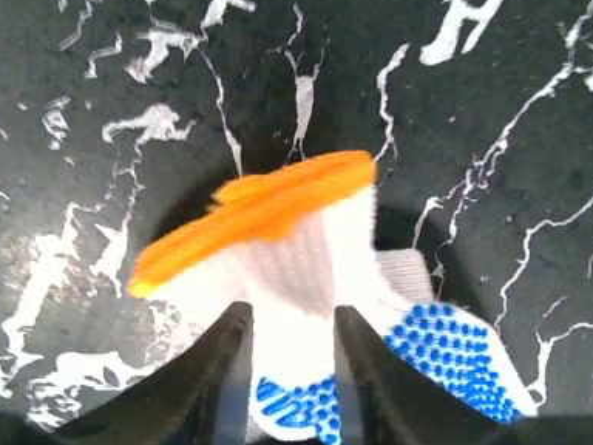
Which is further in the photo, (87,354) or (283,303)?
(87,354)

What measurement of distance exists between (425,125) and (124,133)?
8.2cm

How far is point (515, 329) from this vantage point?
0.19 metres

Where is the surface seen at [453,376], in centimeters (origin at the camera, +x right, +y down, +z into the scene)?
(4.5, 4.4, 17.2)

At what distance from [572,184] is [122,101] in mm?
131

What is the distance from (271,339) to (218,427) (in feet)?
0.24

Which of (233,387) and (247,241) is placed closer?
(233,387)

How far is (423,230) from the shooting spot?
0.590 feet

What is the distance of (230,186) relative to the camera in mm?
150

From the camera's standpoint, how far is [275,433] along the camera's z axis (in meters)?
0.18

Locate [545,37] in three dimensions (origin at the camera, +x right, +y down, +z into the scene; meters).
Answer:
(0.068, -0.050, 0.165)

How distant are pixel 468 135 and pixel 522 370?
83 millimetres

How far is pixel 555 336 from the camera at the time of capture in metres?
0.20

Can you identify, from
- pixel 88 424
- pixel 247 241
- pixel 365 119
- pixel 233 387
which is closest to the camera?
pixel 88 424

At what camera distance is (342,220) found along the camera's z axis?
0.15 meters

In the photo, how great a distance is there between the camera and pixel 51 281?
17.3cm

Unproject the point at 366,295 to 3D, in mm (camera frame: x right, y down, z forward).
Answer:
(18, 19, 159)

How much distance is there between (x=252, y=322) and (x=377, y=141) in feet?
0.20

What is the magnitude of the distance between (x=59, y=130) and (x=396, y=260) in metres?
0.10

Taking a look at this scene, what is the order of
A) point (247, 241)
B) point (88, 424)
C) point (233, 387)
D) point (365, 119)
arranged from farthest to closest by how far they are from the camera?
point (365, 119), point (247, 241), point (233, 387), point (88, 424)

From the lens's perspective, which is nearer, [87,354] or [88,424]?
[88,424]

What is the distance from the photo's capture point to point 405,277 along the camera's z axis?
0.558 ft

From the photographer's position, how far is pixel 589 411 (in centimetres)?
20.7
